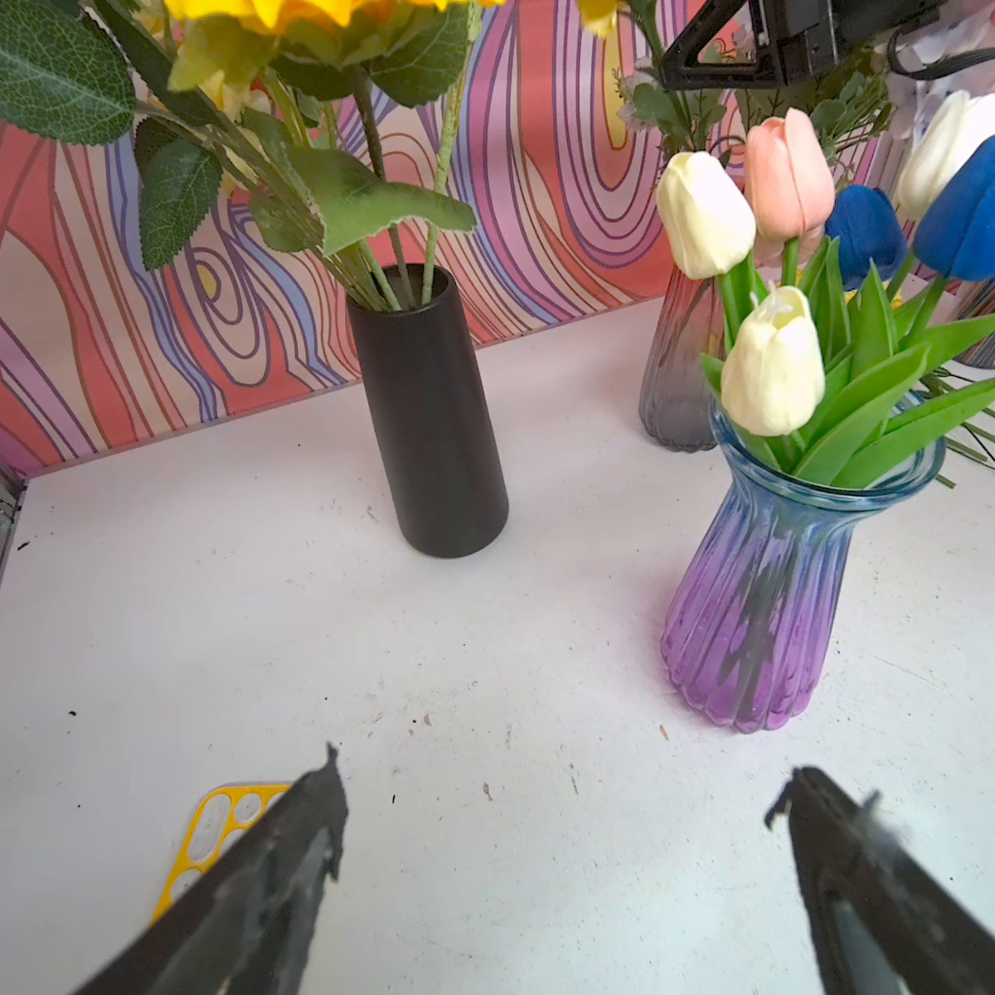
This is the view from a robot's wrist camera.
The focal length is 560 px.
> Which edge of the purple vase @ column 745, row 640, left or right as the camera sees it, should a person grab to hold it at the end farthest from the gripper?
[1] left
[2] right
2
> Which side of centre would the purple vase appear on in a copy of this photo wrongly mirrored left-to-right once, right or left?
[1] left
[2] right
1
